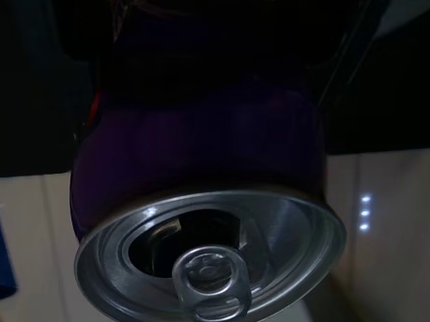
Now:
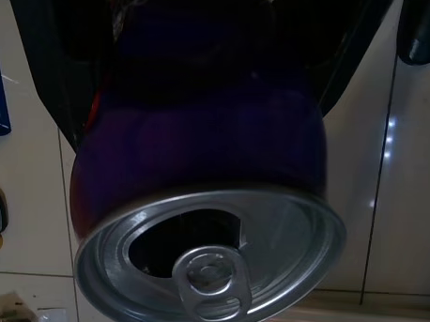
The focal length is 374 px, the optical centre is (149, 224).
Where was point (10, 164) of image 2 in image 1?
[19, 315]
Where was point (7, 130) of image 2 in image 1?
[15, 289]
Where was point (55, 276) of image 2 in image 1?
out of view
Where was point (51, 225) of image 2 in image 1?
out of view
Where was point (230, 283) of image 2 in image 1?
on the gripper
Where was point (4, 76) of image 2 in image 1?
[10, 245]
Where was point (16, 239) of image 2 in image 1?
out of view
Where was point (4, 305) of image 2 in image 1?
out of view
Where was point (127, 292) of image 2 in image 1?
on the gripper
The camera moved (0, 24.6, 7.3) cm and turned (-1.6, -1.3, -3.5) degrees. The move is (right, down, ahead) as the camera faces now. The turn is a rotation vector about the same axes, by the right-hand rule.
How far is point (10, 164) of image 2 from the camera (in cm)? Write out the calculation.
Same point in image 1: (19, 315)
Lens distortion: small
Corrected for the turn = (19, 315) rotated by (1.6, 1.3, 3.5) degrees = (24, 296)
Shift in y = 296 - 164 = 132 px
Pixels from centre = 296 - 224 = 72 px
Depth = (focal length * move down - pixels from centre * move ahead) / shift = (374 * 24.6 - 72 * 7.3) / 132 = (9200.4 - 525.6) / 132 = 8674.8 / 132 = 65.7 cm
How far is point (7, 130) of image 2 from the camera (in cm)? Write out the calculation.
Same point in image 1: (15, 289)
Lens distortion: small
Corrected for the turn = (15, 289) rotated by (1.6, 1.3, 3.5) degrees = (22, 270)
Shift in y = 270 - 130 = 140 px
Pixels from centre = 270 - 224 = 46 px
Depth = (focal length * move down - pixels from centre * move ahead) / shift = (374 * 24.6 - 46 * 7.3) / 140 = (9200.4 - 335.8) / 140 = 8864.6 / 140 = 63.3 cm
